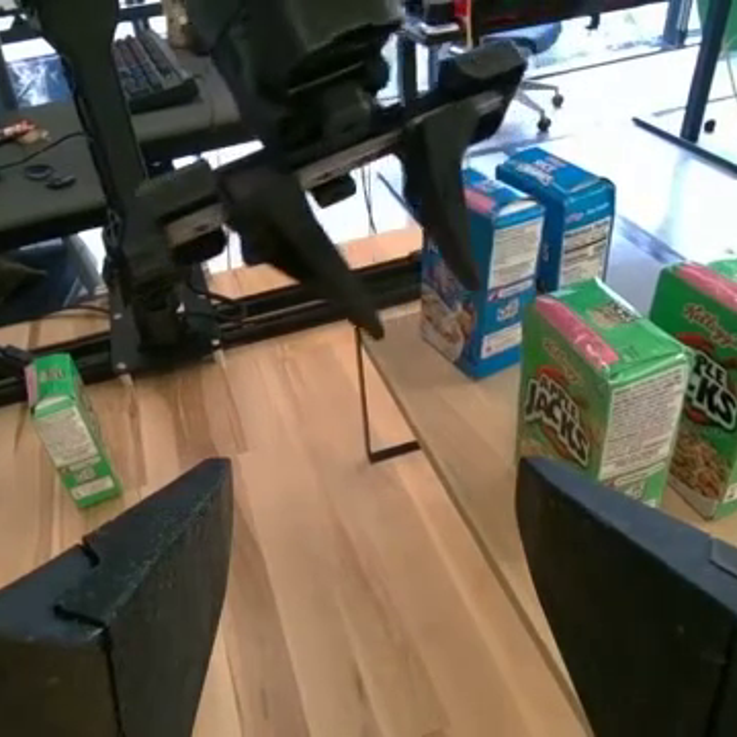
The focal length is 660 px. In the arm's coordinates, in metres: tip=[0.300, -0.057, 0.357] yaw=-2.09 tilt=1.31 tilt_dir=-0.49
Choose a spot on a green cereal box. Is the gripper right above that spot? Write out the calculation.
Green cereal box: pixel (604, 367)
Spot straight below the gripper: below the picture
Error right in the picture ≈ 0.098 m
Error up in the picture ≈ 0.147 m
Picture right, in the arm's axes = (cos(yaw), sin(yaw)) = (cos(-2.09), sin(-2.09)) = (-0.496, -0.868)
Picture up, in the arm's axes = (-sin(yaw), cos(yaw)) = (0.868, -0.496)
Move = error right × picture right + error up × picture up = 0.098 × (-0.496, -0.868) + 0.147 × (0.868, -0.496) = (0.079, -0.158) m
New position = tip + move = (0.300, -0.057) + (0.079, -0.158) = (0.379, -0.215) m
Distance to move = √(0.079² + (-0.158)²) = 0.177 m
Lined up (within 0.02 m)? 0.177 ≥ 0.02, so no
